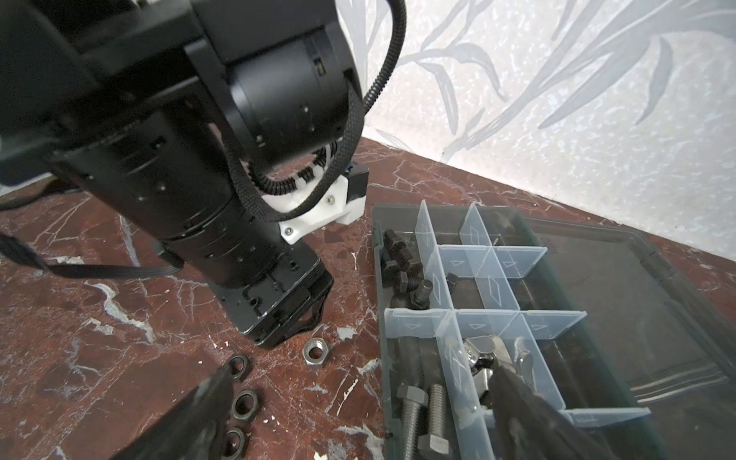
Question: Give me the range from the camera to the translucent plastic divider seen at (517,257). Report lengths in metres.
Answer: about 0.300m

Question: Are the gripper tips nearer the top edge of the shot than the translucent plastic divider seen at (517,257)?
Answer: no

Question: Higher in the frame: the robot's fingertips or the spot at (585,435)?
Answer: the robot's fingertips

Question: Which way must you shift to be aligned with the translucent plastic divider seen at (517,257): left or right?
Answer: right

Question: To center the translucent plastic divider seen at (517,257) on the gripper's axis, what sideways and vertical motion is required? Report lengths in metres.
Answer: right: 0.188m and down: 0.073m

